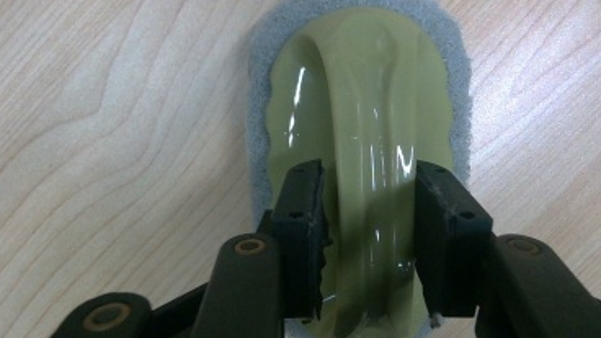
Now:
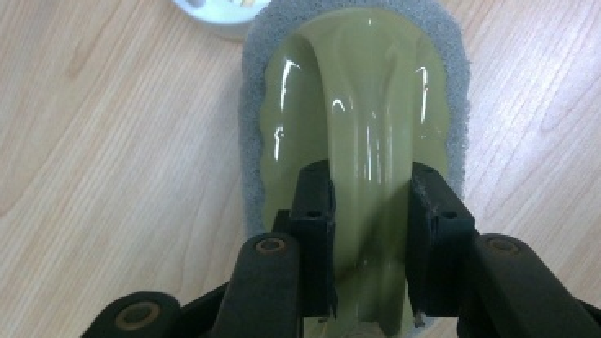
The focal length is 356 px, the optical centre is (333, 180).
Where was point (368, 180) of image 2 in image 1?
moved
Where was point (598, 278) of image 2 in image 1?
out of view
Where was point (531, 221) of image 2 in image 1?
[560, 110]
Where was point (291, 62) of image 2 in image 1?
moved
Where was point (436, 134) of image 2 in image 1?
moved
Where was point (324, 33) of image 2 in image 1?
moved
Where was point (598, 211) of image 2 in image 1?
out of view
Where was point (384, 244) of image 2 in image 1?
moved
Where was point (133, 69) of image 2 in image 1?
out of view
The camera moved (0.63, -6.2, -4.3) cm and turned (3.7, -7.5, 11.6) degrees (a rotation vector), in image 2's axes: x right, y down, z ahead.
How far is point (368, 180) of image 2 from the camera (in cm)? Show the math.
In image 1: it moved, so can't triangulate
Estimated depth ≈ 9.2 cm
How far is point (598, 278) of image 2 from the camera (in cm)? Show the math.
In image 1: out of view, so can't triangulate
Estimated depth ≈ 18.1 cm
